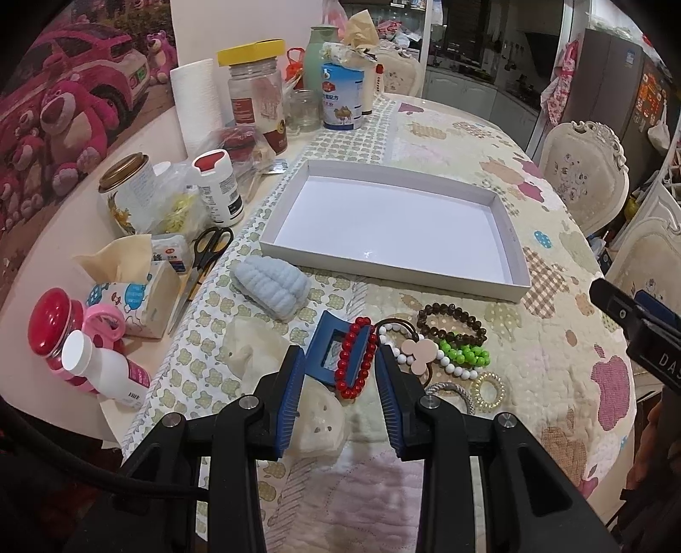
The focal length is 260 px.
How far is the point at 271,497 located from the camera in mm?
166

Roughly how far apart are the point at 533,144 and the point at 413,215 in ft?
7.389

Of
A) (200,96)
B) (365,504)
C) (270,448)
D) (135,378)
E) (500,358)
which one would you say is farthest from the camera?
(200,96)

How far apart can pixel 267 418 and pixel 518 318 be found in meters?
0.314

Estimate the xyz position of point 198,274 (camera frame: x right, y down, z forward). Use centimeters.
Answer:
(-17.9, -1.5, 29.7)

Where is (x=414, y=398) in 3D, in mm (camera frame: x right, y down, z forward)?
(25, 39, 81)

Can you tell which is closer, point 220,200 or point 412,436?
point 412,436

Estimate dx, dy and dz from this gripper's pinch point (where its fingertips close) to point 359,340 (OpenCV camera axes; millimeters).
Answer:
(18, 15, 100)

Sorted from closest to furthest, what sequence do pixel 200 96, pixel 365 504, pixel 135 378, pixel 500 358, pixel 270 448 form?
pixel 270 448 → pixel 365 504 → pixel 135 378 → pixel 500 358 → pixel 200 96

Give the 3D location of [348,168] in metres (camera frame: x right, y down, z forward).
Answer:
(0.013, -0.196, 0.406)

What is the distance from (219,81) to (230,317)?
44.0 cm

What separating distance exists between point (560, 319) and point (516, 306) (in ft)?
0.279

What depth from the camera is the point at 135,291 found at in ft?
0.759

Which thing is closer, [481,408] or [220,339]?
[481,408]

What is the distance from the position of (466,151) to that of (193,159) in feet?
1.945

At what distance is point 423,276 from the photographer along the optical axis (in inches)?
10.87

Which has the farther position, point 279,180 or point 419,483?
point 279,180

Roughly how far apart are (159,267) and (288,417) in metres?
0.271

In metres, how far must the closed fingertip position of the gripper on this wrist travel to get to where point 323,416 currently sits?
0.049

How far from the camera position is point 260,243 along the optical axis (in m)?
0.289

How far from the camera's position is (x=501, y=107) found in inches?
82.53

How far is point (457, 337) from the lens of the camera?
24.2 centimetres

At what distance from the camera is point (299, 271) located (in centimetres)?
26.2

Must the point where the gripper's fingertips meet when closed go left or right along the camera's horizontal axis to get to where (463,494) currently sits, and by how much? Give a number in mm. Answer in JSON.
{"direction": "right", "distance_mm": 29}

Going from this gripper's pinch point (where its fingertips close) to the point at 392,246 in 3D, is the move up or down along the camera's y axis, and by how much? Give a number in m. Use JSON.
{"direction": "up", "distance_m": 0.085}

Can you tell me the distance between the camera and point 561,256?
0.340 meters

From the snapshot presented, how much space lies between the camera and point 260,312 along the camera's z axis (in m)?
0.273
